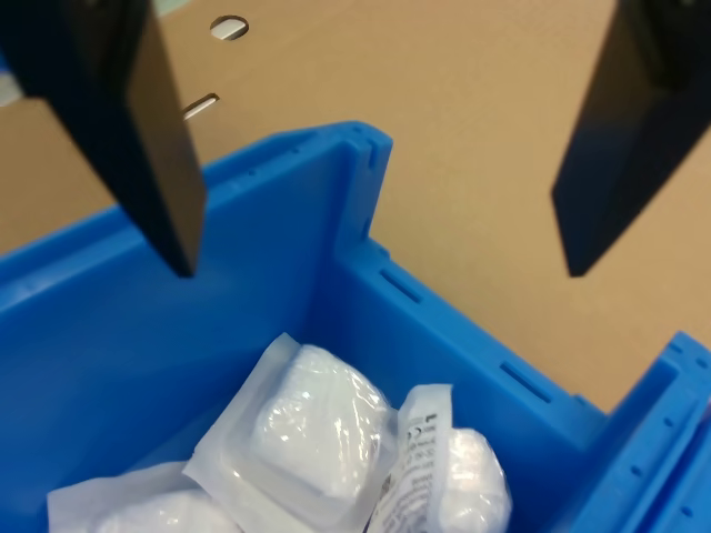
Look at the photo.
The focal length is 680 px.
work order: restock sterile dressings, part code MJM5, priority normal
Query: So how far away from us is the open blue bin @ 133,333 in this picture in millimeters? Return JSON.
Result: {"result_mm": 214}
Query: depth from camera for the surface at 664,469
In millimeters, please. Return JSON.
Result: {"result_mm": 172}
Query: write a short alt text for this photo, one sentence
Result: a gripper's two dark fingers hover above a blue plastic bin with white sealed packets inside.
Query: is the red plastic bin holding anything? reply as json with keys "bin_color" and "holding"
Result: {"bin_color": "blue, not red", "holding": "white sealed packets"}
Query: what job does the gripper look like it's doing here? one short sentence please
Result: it looks like it's about to pick a packet out of a bin.
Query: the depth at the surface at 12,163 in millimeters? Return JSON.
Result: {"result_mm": 381}
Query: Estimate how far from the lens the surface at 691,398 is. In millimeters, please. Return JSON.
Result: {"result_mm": 189}
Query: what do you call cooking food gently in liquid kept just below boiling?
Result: simmering
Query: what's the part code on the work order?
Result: MJM5
